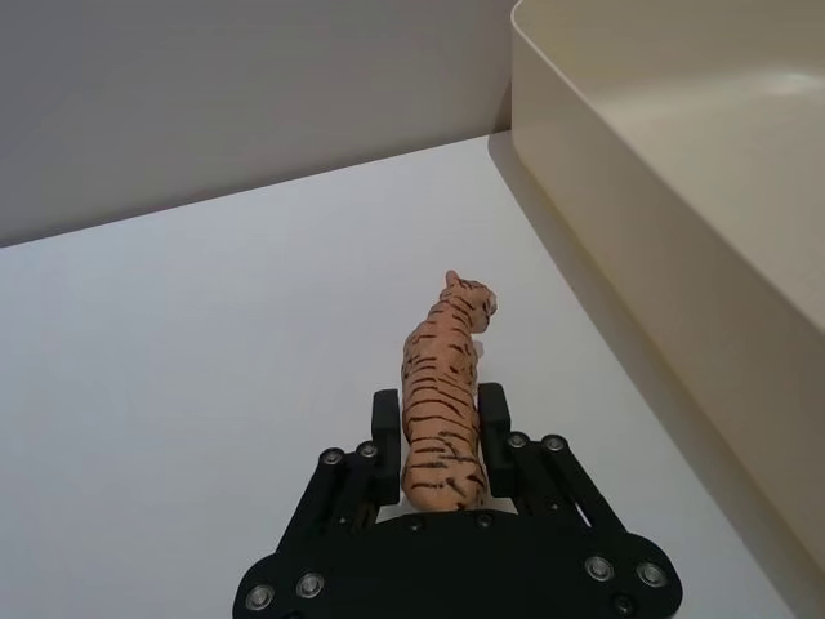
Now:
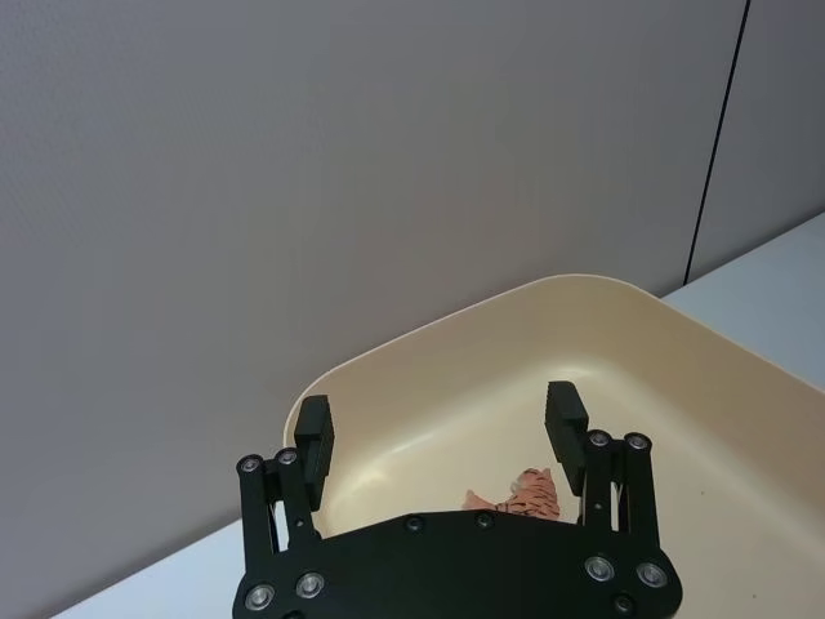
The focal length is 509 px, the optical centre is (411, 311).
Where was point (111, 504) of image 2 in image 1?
[343, 77]
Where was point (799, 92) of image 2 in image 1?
out of view
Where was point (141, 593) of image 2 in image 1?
[351, 182]
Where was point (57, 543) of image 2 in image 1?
[292, 103]
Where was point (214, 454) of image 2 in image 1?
[438, 59]
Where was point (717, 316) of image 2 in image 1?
out of view
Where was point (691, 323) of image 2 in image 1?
out of view
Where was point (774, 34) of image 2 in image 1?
out of view
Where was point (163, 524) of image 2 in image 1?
[374, 128]
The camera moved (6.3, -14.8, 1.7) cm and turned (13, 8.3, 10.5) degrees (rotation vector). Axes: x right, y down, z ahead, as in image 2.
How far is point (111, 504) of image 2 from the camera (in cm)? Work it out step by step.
In image 1: (343, 77)
Lens distortion: small
Without the rotation = (343, 77) rotated by (-13, -8.3, -10.5) degrees = (243, 222)
Parallax in y = 222 - 504 = -282 px
Pixels from centre = 222 - 311 = -89 px
Depth = (focal length * move down - pixels from centre * move ahead) / parallax = (509 * (-14.8) - (-89) * 1.7) / (-282) = (-7533.2 - (-151.3)) / (-282) = -7381.9 / (-282) = 26.2 cm
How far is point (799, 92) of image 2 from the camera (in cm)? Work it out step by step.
In image 1: out of view, so can't triangulate
Depth by eye ≈ 40.4 cm
